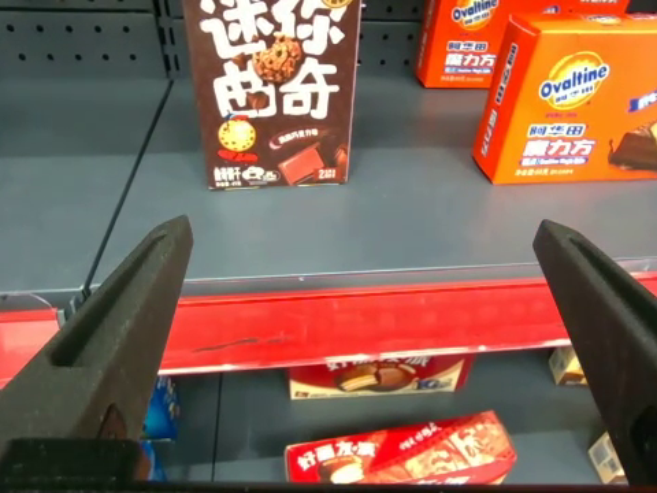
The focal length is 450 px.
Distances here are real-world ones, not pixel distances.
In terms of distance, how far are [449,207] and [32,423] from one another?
0.261m

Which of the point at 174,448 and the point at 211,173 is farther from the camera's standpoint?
the point at 174,448

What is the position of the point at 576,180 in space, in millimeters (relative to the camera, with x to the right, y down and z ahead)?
(179, -48, 317)

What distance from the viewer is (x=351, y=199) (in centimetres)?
29.4

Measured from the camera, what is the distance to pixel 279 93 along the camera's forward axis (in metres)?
0.271

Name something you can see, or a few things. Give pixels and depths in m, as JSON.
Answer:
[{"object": "brown biscuit box", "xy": [271, 88], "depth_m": 0.268}, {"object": "orange box", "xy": [604, 96], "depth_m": 0.280}]

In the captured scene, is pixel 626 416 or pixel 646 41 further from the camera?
pixel 646 41

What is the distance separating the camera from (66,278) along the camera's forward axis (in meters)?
0.229

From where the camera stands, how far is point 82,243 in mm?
251

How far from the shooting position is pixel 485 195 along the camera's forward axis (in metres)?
0.302

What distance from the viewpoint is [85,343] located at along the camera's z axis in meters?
0.081

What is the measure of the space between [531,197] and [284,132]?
0.173 m

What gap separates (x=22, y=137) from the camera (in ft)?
1.125

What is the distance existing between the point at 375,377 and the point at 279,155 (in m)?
0.436

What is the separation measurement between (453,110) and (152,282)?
0.376 m

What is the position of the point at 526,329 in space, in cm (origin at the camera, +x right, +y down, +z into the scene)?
(11.3, 4.8, 25.3)

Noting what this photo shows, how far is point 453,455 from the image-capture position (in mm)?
481

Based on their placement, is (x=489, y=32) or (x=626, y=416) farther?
(x=489, y=32)
